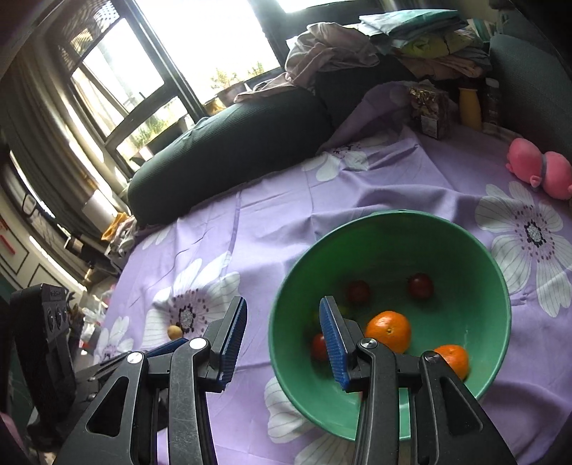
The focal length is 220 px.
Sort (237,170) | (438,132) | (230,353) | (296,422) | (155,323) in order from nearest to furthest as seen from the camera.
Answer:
(230,353) < (296,422) < (155,323) < (438,132) < (237,170)

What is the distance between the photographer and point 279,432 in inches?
5.90

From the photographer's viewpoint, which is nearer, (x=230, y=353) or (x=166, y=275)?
(x=230, y=353)

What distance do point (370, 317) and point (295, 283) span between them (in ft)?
0.301

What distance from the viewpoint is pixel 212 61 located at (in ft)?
2.905

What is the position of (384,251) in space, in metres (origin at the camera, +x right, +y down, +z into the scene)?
(0.110, 0.007, 0.229)

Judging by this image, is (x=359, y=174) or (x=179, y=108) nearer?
(x=359, y=174)

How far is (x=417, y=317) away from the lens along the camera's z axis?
19.2cm

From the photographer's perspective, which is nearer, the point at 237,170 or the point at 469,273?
the point at 469,273

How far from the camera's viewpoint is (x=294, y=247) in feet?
1.112

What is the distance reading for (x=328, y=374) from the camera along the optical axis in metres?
0.193

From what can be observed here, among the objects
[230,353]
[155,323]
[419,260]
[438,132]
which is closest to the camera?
[230,353]

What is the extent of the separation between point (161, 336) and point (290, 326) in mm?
269

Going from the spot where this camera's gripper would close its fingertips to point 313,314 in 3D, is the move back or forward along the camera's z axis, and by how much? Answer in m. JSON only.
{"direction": "forward", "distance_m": 0.101}

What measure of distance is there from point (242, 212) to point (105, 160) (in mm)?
1302

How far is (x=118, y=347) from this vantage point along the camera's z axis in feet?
1.182

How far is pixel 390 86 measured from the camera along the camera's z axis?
0.388 meters

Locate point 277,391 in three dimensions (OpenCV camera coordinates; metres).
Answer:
(-0.008, 0.139, 0.178)

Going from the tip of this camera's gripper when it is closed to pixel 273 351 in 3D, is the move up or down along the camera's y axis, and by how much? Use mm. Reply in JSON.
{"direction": "down", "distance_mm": 48}

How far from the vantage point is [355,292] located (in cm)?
23.0

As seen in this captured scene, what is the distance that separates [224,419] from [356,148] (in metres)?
0.555

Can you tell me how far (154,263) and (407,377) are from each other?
0.605 m

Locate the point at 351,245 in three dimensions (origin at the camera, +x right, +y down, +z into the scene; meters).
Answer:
(0.071, 0.000, 0.230)

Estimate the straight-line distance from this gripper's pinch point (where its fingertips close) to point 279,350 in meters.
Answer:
0.065

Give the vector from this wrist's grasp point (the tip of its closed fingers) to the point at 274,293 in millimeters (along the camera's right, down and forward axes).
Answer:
(-14, 22, 140)

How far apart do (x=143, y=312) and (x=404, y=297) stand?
0.495m

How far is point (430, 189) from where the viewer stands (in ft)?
0.879
